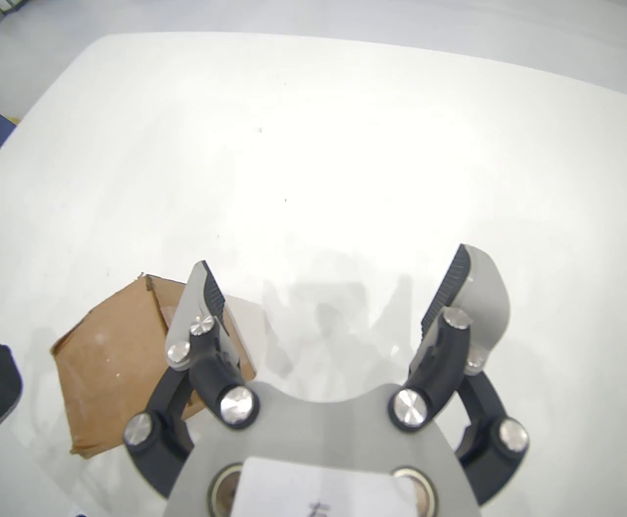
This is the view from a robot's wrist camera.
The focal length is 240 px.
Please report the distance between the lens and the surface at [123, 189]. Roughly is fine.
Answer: 0.27 m.
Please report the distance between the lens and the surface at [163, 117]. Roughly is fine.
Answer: 0.31 m.
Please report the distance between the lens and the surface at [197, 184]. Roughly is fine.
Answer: 0.26 m.
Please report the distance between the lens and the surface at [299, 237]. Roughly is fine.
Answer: 0.22 m.
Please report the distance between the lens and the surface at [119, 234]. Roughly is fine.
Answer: 0.25 m.
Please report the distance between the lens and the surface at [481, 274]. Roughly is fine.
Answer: 0.08 m.
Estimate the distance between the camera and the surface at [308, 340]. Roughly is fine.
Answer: 0.19 m.
